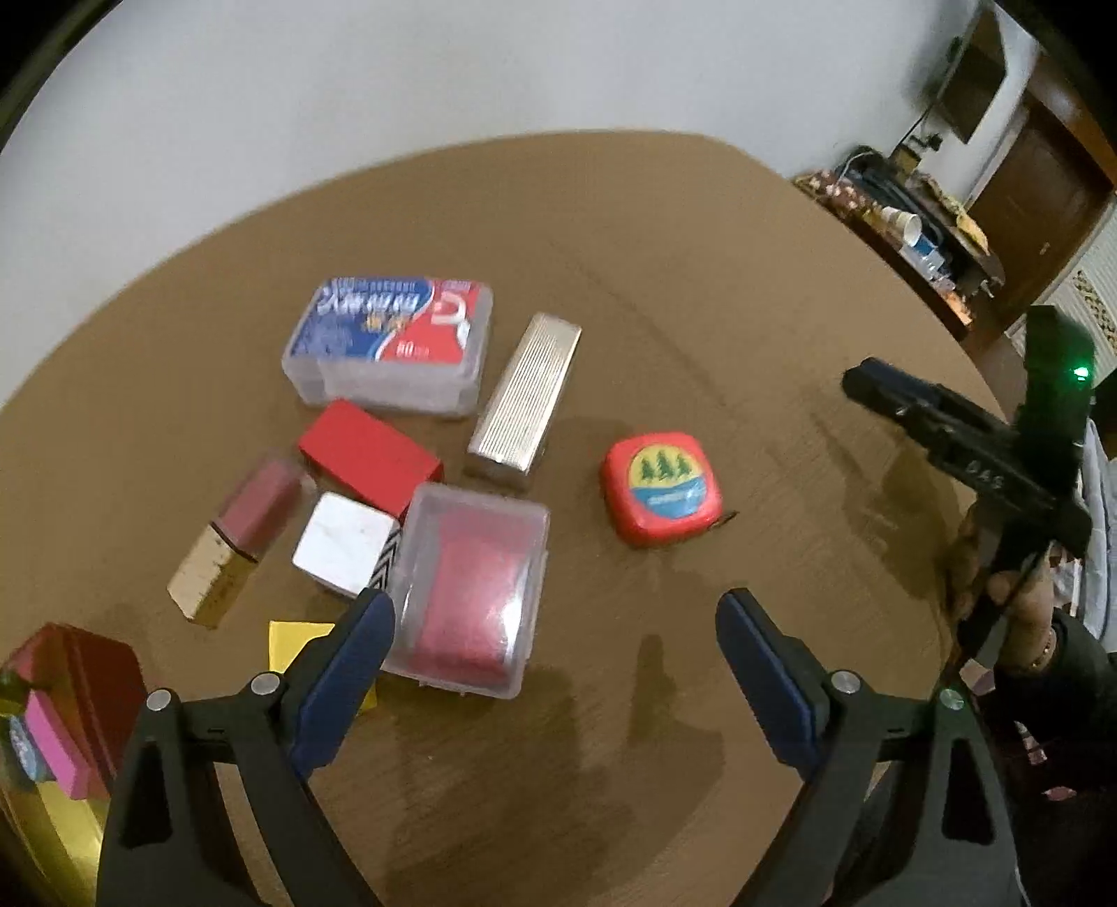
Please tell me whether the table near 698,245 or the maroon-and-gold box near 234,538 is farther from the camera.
table
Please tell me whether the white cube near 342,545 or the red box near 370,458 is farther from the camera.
red box
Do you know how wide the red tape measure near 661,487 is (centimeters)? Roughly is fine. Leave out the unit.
4
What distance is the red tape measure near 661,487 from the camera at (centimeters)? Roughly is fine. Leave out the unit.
16
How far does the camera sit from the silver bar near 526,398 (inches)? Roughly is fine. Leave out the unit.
7
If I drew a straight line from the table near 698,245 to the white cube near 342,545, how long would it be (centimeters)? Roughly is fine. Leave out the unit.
29
